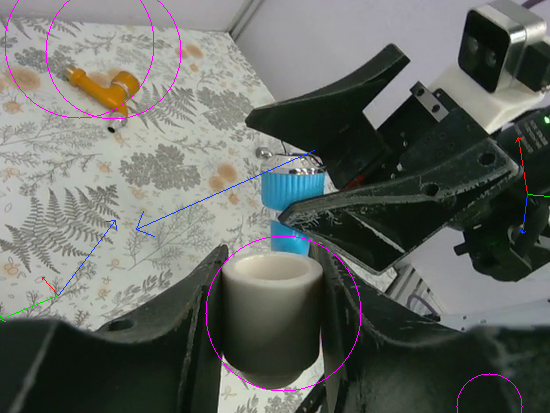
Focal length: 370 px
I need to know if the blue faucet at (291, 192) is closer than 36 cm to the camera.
Yes
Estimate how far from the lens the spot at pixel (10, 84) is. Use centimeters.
49.4 cm
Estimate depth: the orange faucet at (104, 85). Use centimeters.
58.9 cm
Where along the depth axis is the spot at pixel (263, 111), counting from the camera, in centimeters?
25.6 cm
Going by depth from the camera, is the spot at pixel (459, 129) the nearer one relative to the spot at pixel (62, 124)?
Yes
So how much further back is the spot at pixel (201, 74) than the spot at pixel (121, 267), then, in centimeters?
28.9 cm
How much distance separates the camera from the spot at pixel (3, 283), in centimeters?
38.5 cm
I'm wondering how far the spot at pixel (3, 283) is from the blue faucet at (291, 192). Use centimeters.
35.3 cm
